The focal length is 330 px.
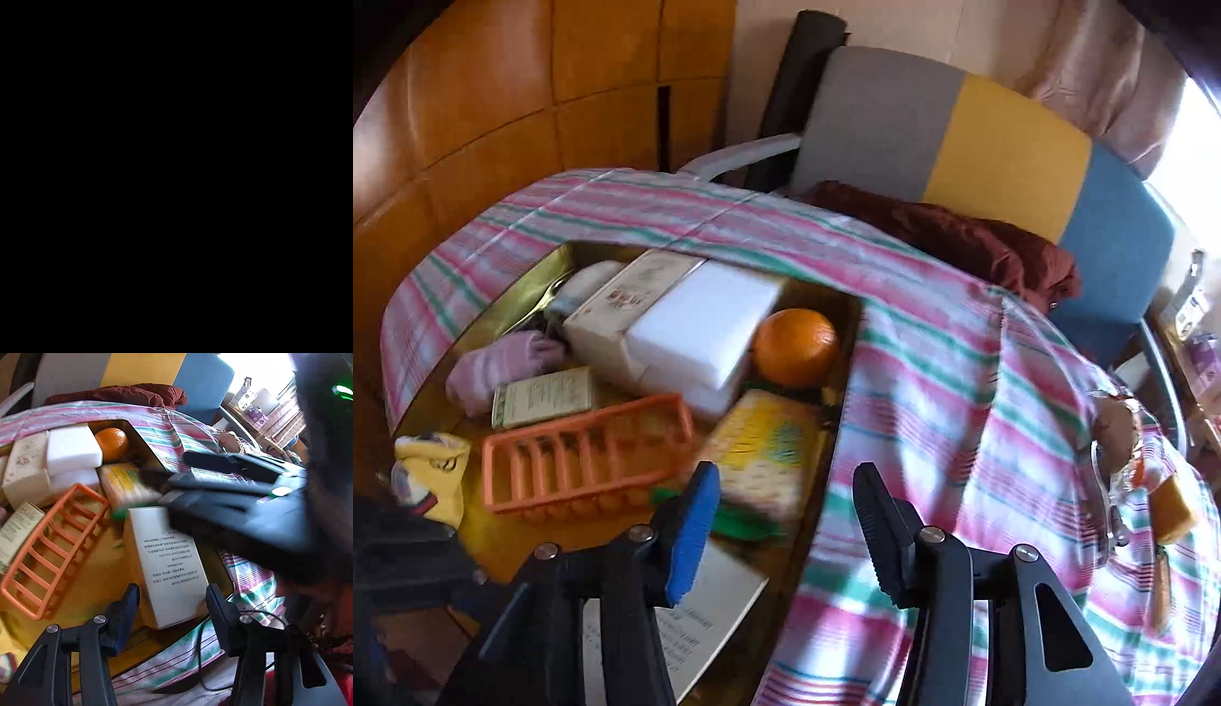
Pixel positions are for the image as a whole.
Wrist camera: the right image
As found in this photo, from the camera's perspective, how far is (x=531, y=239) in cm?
32.3

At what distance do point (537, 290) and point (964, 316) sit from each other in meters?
0.394

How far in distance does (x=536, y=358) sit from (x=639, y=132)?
40.00 inches

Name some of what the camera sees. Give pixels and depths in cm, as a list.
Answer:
- cracker packet (765,452): 16.0 cm
- gold tray (516,293): 20.0 cm

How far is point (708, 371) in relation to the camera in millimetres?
168

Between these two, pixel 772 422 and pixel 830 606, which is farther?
pixel 772 422

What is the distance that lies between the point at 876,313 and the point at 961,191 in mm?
654

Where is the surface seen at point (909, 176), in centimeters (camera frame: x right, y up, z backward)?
(31.6, 51.8, -68.8)

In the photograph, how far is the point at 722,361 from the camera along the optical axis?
0.172 metres

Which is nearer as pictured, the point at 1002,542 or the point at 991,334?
the point at 1002,542

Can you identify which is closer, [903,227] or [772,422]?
[772,422]

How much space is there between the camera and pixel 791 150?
2.588ft

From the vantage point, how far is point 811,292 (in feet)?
0.714

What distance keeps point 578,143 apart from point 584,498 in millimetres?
973

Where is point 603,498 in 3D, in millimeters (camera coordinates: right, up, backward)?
(-99, -65, -155)

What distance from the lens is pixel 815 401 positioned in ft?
0.625

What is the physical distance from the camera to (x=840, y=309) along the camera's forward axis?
0.697 ft

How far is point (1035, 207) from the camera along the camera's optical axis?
556mm
